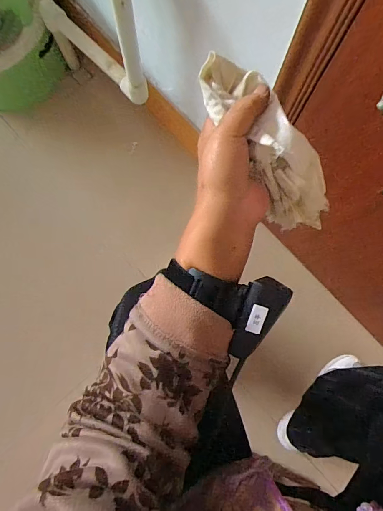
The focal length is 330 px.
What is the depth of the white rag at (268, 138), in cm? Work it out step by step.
Edge pixels: (212, 51), (314, 228)
Actual size ~ 18.0 cm
Apparent size = sqrt((314 - 212)**2 + (228 - 51)**2) = 204 px
Distance from the camera = focal length * actual size / apparent size = 330 * 18.0 / 204 = 29.1 cm
